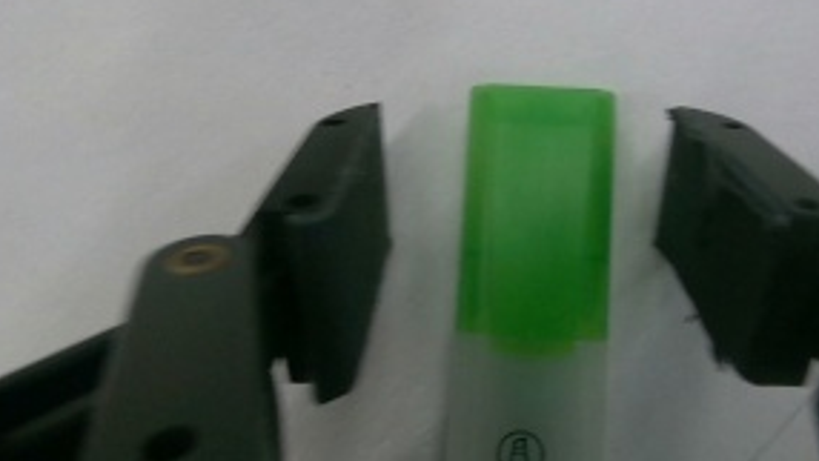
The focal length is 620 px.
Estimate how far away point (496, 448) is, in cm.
9.1
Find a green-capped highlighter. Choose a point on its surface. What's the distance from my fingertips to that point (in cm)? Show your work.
Where the fingertips would meet: at (511, 188), depth ≈ 10.8 cm
Green-capped highlighter: at (536, 302), depth ≈ 9.2 cm
Ahead = object depth - fingertip depth = 9.2 - 10.8 = -1.6 cm
Right of the fingertips ≈ 0.3 cm
Down from the fingertips ≈ 1.7 cm
Distance = sqrt(ahead^2 + right^2 + down^2) = sqrt((-1.6)^2 + 0.3^2 + 1.7^2) = 2.4 cm
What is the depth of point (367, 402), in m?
0.11
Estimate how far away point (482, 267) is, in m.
0.09
